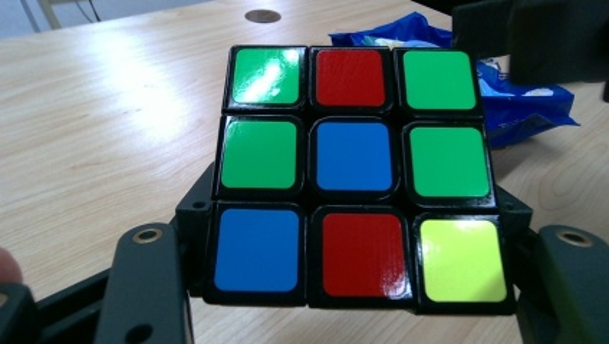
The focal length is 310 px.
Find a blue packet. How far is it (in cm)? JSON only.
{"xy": [527, 111], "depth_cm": 25.2}
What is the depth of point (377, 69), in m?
0.081
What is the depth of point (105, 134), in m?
0.242
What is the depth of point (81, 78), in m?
0.292
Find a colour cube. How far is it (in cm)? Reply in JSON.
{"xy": [356, 225], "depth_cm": 7.1}
